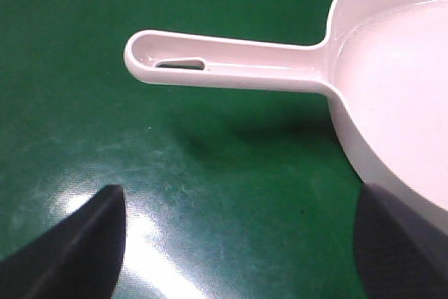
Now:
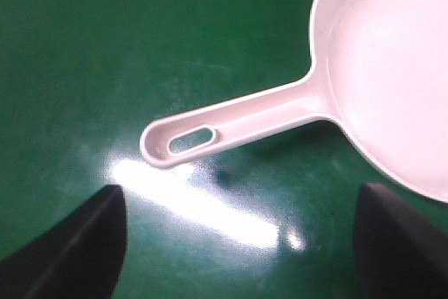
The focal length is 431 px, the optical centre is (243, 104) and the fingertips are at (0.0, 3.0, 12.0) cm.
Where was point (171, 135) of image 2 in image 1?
[161, 56]
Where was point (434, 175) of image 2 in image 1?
[430, 189]
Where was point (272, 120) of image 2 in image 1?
[270, 72]
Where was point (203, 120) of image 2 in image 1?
[198, 53]
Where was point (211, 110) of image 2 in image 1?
[208, 42]
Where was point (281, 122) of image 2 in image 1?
[279, 75]
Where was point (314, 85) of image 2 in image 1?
[321, 59]
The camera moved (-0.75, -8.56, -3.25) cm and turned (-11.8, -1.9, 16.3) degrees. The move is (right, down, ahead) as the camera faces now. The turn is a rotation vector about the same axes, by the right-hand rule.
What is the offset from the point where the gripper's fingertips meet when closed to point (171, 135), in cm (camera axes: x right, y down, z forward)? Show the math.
Match in image 1: (161, 56)
Lens distortion: small
Corrected for the turn = (161, 56) rotated by (11.8, 1.9, -16.3) degrees = (149, -11)
Disparity in y = -11 - 135 = -146 px
Pixels from centre = -11 - 104 = -115 px
Depth = (focal length × move down - pixels from centre × move ahead) / disparity = (431 × (-8.56) - (-115) × (-3.25)) / (-146) = (-3689.36 - 373.75) / (-146) = -4063.11 / (-146) = 27.8 cm
Right of the camera = (x - centre x) × depth / focal length = (171 - 243) × 27.8 / 431 = -4.6 cm
Down from the camera = (y - centre y) × depth / focal length = (135 - 104) × 27.8 / 431 = 2.0 cm
Offset = (right, down, depth) - fingertips = (-4.6, 2.0, 27.8) - (0.0, 3.0, 12.0) = (-4.6, -1.0, 15.8) cm
Would the fingertips close on that exact spot? no
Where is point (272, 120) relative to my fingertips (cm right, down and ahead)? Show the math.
Match in image 1: (270, 72)
Lens distortion: small
Corrected for the turn = (270, 72) rotated by (11.8, 1.9, -16.3) degrees = (262, -28)
Disparity in y = -28 - 120 = -148 px
Pixels from centre = -28 - 104 = -132 px
Depth = (focal length × move down - pixels from centre × move ahead) / disparity = (431 × (-8.56) - (-132) × (-3.25)) / (-148) = (-3689.36 - 429) / (-148) = -4118.36 / (-148) = 27.8 cm
Right of the camera = (x - centre x) × depth / focal length = (272 - 243) × 27.8 / 431 = 1.9 cm
Down from the camera = (y - centre y) × depth / focal length = (120 - 104) × 27.8 / 431 = 1.0 cm
Offset = (right, down, depth) - fingertips = (1.9, 1.0, 27.8) - (0.0, 3.0, 12.0) = (1.9, -2.0, 15.8) cm
Would the fingertips close on that exact spot? no
